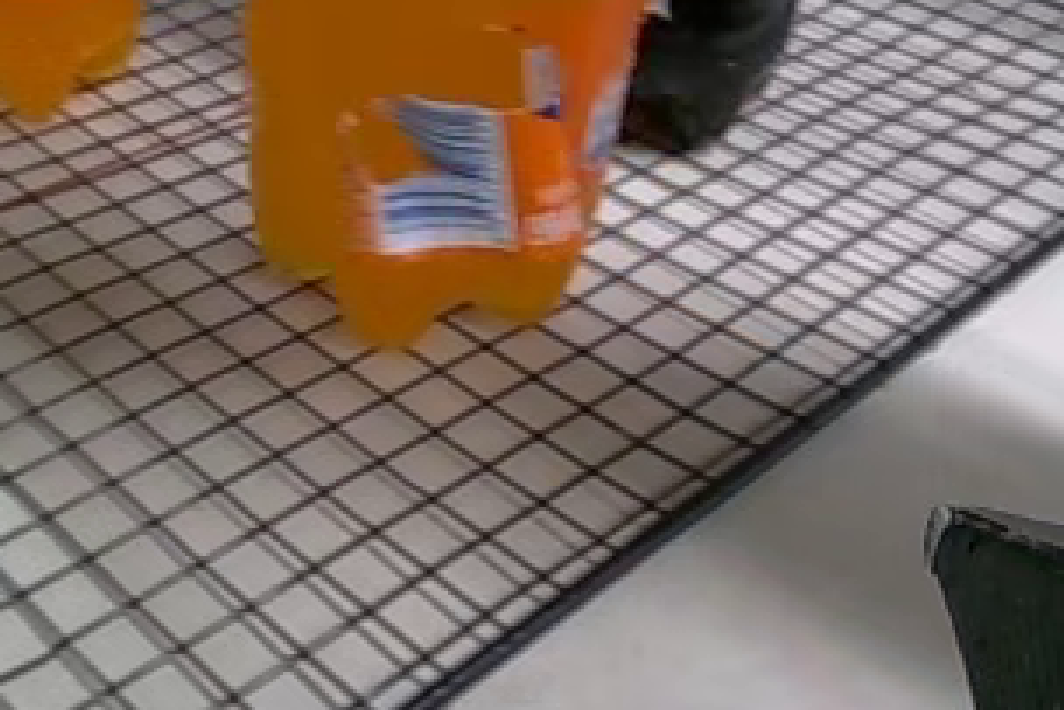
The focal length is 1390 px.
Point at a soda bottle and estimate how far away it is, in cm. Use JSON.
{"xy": [449, 1], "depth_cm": 20.6}
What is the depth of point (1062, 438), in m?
0.242
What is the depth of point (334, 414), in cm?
24.7
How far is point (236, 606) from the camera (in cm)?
21.3
